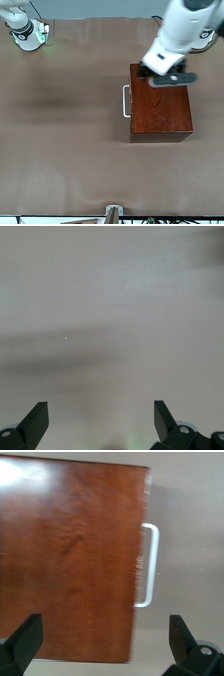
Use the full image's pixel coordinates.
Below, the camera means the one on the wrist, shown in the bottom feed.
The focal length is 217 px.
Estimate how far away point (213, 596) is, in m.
0.602
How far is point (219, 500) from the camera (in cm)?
55.2
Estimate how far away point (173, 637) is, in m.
0.138
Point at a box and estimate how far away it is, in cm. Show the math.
Location: (59, 553)
Endpoints: (51, 659), (62, 460)
Apparent size = √((62 − 51)² + (659 − 460)²) = 199 px
True size ≈ 33.6 cm
Depth = focal length × true size / apparent size = 217 × 33.6 / 199 = 36.6 cm
